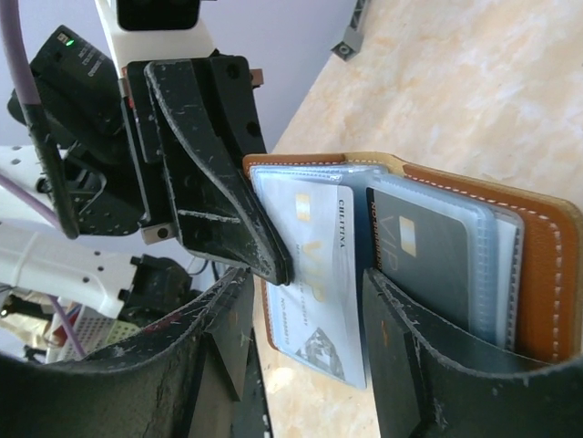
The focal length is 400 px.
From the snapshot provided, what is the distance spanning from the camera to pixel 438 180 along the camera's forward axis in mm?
107

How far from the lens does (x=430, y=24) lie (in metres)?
0.427

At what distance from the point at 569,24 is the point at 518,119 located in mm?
76

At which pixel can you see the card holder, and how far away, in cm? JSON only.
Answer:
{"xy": [541, 265], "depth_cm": 8.0}

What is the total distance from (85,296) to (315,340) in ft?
1.250

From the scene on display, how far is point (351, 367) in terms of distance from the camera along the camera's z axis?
158 mm

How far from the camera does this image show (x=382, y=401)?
0.106 meters

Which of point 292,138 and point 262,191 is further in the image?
point 292,138

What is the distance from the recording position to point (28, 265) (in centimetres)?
43.9

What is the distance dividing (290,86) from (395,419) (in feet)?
2.247

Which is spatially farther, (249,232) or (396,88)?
(396,88)

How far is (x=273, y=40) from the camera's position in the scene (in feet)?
2.195

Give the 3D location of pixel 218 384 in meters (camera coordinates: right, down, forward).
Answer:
(-0.017, 0.039, 0.095)

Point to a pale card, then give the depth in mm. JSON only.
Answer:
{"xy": [311, 237], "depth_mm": 158}

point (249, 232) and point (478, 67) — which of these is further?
point (478, 67)

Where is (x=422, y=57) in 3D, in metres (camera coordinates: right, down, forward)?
(0.141, -0.172, 0.414)

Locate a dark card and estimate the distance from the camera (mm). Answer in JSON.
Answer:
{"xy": [425, 255], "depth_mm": 109}

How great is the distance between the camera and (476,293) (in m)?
0.093

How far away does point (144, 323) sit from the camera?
48.6 centimetres

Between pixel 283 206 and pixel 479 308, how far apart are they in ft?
0.307
